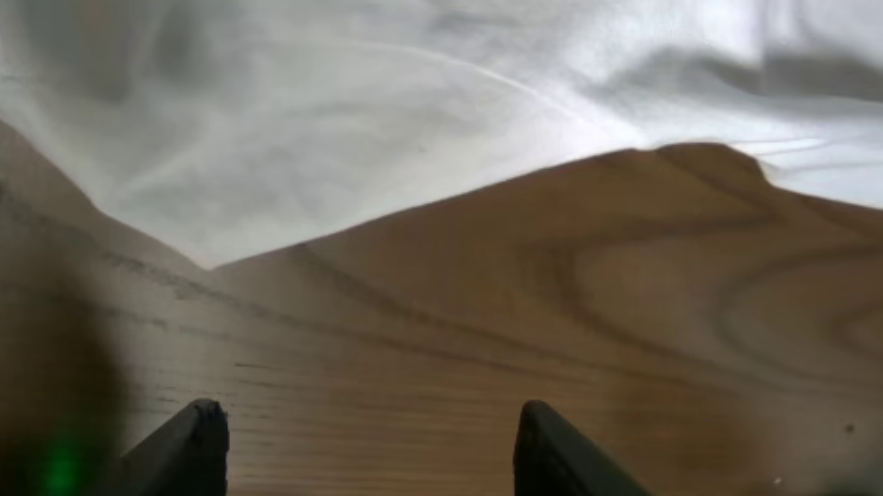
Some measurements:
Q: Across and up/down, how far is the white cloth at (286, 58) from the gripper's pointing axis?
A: You'd move 0.02 meters left and 0.04 meters up.
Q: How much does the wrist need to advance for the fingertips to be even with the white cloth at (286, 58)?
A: That'd be 0.07 meters.
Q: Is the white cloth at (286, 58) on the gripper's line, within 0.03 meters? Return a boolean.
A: false
